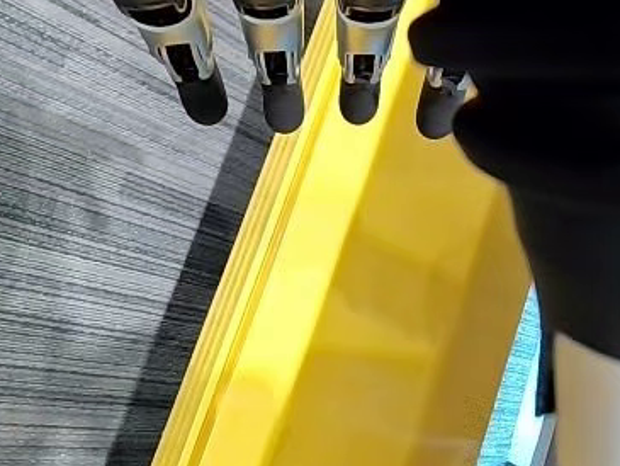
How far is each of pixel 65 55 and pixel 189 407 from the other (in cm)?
37.6

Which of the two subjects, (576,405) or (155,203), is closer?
(576,405)

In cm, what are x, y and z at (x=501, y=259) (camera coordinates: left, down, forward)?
(-24.2, 3.3, 67.0)

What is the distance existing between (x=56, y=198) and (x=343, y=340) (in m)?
0.325

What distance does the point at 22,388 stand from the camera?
538mm

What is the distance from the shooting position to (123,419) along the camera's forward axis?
1.965ft

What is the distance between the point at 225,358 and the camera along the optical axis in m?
0.427

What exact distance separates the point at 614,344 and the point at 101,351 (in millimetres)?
592

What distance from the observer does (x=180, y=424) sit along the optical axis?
0.428 m

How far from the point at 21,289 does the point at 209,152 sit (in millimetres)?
251

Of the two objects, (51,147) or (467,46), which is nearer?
(467,46)

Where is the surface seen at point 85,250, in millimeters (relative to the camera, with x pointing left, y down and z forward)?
(237, 19, 564)

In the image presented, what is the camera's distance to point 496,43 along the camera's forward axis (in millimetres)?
57

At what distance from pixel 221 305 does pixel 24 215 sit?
23.8cm

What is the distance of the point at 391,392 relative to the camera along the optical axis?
554 millimetres

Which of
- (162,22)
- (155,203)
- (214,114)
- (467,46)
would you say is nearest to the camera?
(467,46)

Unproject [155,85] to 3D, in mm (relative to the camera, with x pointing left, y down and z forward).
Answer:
(173, -164, 597)

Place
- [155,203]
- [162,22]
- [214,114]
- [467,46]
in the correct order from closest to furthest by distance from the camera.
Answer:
[467,46] < [162,22] < [214,114] < [155,203]

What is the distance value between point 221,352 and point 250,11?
1.094ft

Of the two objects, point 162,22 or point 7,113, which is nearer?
point 162,22

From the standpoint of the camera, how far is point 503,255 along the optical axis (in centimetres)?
67.3

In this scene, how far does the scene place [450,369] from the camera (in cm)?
62.0

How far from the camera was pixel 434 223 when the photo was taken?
1.894ft
